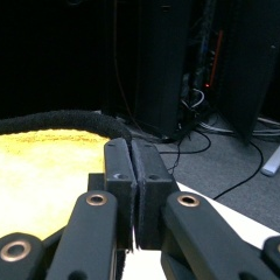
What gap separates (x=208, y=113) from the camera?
209.0cm

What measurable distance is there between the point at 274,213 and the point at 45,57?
147.3cm

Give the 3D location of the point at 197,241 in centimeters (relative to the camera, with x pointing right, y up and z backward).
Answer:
(1.3, -2.3, -6.0)

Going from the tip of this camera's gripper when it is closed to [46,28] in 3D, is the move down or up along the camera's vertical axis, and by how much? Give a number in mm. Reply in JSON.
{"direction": "up", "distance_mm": 595}

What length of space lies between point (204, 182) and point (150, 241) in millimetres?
1578

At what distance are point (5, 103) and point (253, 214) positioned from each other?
141.1cm

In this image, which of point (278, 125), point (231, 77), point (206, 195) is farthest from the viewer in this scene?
point (278, 125)

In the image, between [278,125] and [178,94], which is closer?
[178,94]

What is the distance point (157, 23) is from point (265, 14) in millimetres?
585

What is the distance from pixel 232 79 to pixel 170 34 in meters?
0.636

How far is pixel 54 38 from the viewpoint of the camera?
1.329m

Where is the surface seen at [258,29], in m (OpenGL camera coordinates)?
(0.671, 0.636, -1.567)

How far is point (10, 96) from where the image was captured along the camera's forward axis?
1.230 meters

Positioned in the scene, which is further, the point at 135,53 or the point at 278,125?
the point at 278,125

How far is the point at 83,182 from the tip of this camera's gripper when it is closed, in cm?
3.2

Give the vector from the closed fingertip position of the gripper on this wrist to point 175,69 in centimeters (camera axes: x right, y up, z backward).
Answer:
(21.7, 43.7, -147.8)

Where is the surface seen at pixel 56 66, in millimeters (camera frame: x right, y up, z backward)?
(-479, 420, -1401)

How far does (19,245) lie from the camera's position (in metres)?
0.054

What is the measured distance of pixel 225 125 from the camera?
2.134 meters

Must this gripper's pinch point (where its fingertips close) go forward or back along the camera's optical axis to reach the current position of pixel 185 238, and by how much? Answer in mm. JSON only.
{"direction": "back", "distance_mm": 49}

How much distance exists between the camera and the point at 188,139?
6.595ft

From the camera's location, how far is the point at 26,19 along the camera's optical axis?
3.844 feet

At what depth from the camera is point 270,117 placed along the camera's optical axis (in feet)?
7.120

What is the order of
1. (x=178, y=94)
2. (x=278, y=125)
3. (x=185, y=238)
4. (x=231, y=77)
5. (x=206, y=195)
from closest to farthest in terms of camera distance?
(x=185, y=238), (x=206, y=195), (x=178, y=94), (x=231, y=77), (x=278, y=125)

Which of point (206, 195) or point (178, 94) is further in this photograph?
point (178, 94)

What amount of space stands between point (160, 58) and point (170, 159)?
0.664 metres

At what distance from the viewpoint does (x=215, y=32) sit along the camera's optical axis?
1.903 m
